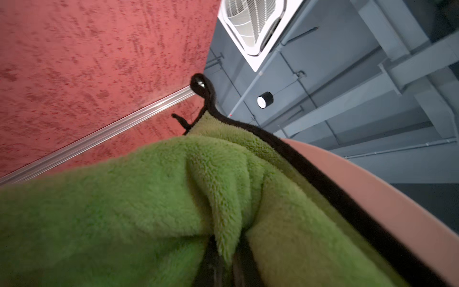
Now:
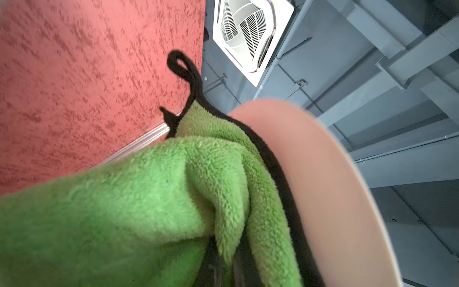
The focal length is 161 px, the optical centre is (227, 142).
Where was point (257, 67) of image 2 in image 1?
[259, 51]
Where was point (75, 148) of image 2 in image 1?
[59, 117]
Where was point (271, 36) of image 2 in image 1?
[279, 19]
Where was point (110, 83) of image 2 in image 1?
[108, 43]
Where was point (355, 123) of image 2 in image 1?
[345, 121]
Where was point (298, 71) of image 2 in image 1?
[299, 61]
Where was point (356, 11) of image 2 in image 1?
[369, 6]
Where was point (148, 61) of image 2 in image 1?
[156, 23]
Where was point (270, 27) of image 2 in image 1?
[279, 9]
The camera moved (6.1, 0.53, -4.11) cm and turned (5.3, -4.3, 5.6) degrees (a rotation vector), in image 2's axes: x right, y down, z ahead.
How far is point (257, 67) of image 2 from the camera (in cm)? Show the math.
In image 1: (259, 51)
Lens distortion: small, but non-square pixels can throw off triangulation
Depth by eye ≈ 195.2 cm
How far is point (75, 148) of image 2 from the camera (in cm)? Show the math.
In image 1: (59, 117)
Lens distortion: small
Without the rotation = (59, 117) rotated by (-5.3, 4.3, -5.6) degrees = (82, 148)
Parallax in x = 82 - 75 = 7 px, too small to triangulate
Depth by eye ≈ 52.2 cm
